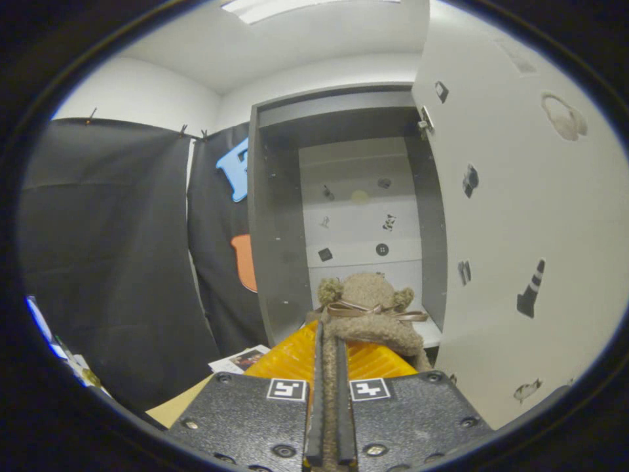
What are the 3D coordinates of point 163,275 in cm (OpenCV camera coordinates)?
(-71.5, 20.6, 78.5)

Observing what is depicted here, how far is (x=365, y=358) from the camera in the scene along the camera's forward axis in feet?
0.276

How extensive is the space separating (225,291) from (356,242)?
26.92 inches

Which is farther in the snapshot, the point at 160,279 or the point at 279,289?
the point at 160,279

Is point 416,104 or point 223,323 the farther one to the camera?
point 223,323

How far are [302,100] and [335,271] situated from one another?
543 mm

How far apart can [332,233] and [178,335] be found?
941mm

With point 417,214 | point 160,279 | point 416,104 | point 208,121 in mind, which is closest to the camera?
point 416,104

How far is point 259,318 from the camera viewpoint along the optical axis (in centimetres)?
85.9

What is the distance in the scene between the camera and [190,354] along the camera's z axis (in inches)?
30.37

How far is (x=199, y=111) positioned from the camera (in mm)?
1316

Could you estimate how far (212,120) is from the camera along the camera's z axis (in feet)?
4.741

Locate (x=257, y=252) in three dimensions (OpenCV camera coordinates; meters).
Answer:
(-0.107, 0.035, 0.381)

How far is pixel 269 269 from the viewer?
415 mm

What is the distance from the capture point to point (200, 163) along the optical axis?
96.9cm

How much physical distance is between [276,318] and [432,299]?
1.248 ft

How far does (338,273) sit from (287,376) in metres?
0.559

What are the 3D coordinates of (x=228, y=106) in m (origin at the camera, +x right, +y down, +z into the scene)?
(-0.810, -1.350, 1.441)

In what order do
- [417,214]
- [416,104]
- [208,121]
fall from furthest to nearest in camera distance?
[208,121] → [417,214] → [416,104]

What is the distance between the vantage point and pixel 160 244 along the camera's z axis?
2.614 ft

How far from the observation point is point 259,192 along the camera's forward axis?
1.334 ft

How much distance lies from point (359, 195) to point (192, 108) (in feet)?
5.827

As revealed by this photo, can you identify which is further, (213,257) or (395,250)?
(213,257)
